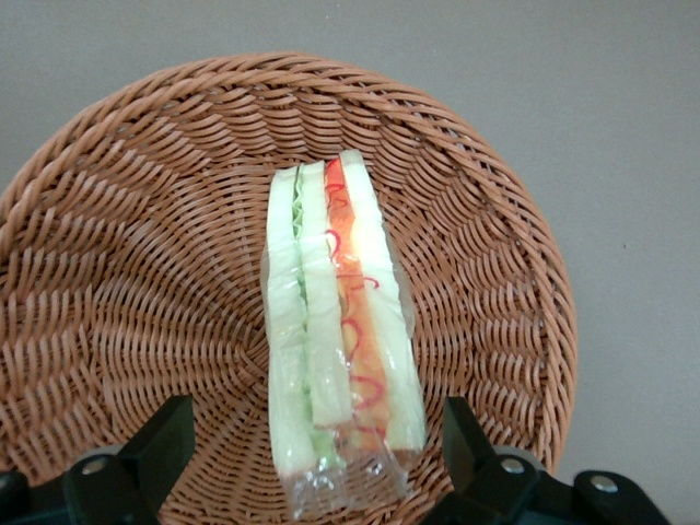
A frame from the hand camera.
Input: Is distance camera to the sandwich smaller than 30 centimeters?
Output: yes
